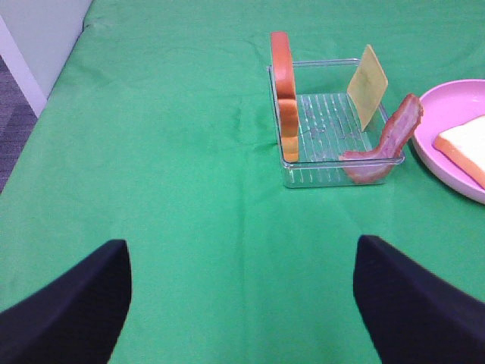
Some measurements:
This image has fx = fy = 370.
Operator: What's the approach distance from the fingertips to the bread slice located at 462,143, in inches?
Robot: 13
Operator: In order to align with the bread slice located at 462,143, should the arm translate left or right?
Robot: right
